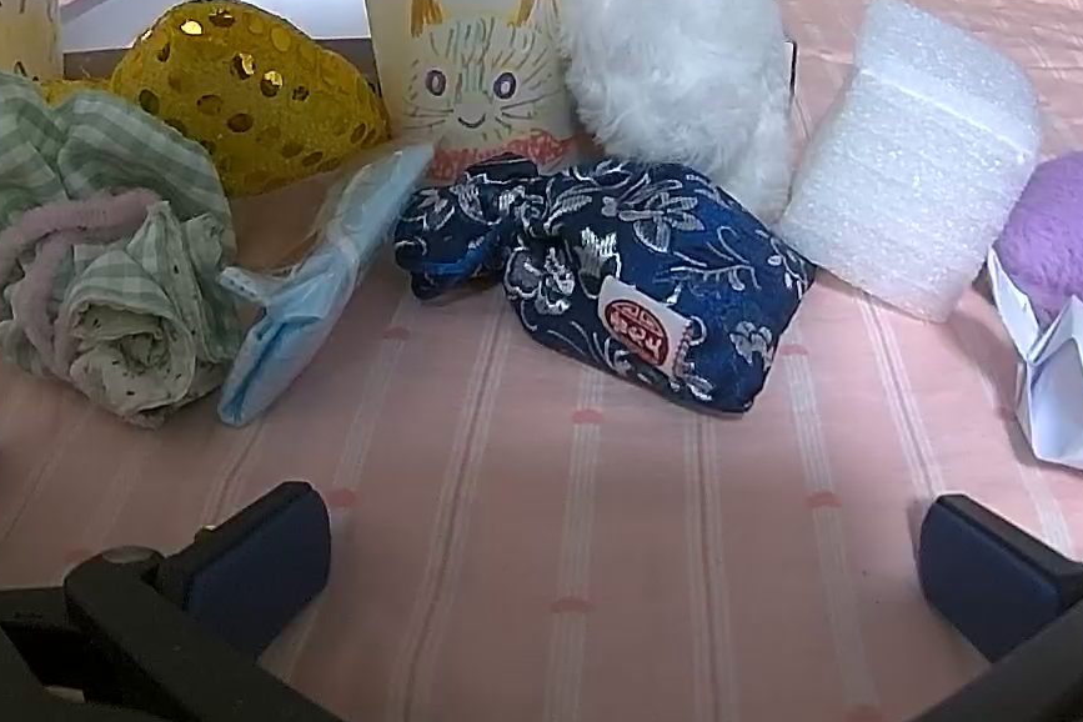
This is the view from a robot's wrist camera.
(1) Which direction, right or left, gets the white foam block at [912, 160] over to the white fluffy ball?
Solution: Left
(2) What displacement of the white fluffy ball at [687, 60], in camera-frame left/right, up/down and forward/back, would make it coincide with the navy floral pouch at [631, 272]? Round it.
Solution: Left 0.01 m, down 0.05 m, back 0.02 m
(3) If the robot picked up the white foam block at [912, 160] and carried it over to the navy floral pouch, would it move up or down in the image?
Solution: Down
